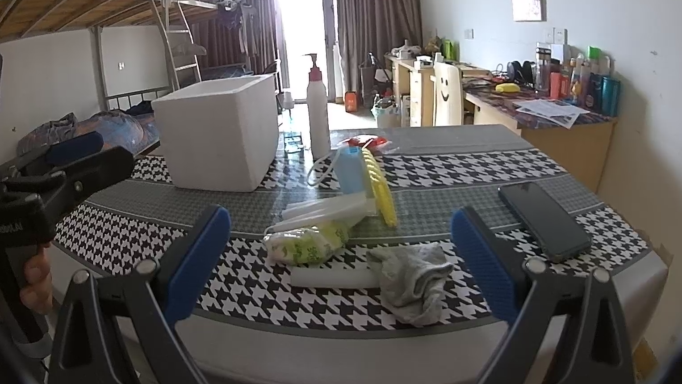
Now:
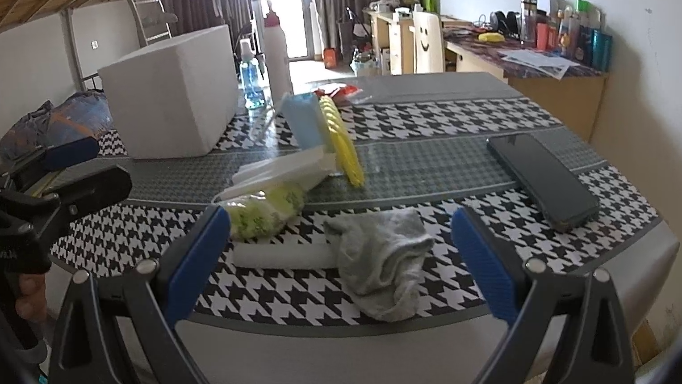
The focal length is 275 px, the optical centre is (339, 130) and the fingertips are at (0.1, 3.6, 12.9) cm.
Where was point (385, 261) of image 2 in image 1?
[417, 280]
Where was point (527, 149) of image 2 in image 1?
[532, 195]
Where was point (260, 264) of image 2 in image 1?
[312, 284]
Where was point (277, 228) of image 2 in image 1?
[328, 256]
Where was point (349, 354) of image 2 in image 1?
[387, 351]
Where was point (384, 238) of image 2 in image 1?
[416, 264]
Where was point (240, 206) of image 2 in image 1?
[295, 237]
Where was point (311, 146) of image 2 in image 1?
[354, 192]
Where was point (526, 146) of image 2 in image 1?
[532, 193]
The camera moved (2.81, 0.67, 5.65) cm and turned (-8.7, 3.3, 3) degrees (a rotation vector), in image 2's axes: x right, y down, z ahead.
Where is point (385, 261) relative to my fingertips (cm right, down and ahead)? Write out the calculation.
Match in image 1: (417, 280)
Lens distortion: too large to triangulate
Estimated depth ≈ 15.6 cm
Right of the camera ≈ 2.9 cm
Down from the camera ≈ 8.2 cm
From the fingertips = (right, down, depth) - fingertips = (2.9, 8.2, 15.6) - (0.1, 3.6, 12.9) = (2.8, 4.6, 2.7) cm
Between the fingers? no
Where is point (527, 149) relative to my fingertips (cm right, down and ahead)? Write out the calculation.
Match in image 1: (532, 195)
Lens distortion: too large to triangulate
Estimated depth ≈ 25.9 cm
Right of the camera ≈ 21.5 cm
Down from the camera ≈ 2.2 cm
From the fingertips = (right, down, depth) - fingertips = (21.5, 2.2, 25.9) - (0.1, 3.6, 12.9) = (21.4, -1.4, 13.0) cm
Between the fingers? no
